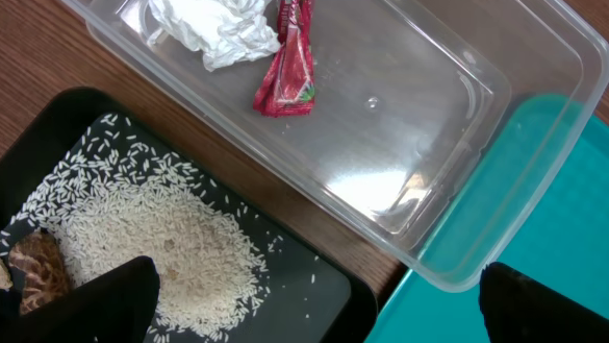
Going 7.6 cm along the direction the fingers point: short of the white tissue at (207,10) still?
yes
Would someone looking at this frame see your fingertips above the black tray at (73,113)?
no
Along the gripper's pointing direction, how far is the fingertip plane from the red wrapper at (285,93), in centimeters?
18.0 cm
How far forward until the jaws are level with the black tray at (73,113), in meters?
0.159 m
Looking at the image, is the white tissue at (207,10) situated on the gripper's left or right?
left
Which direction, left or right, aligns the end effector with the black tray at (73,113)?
left
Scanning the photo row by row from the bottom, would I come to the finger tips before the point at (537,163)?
yes
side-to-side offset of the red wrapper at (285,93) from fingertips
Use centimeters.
left by 2.6 cm
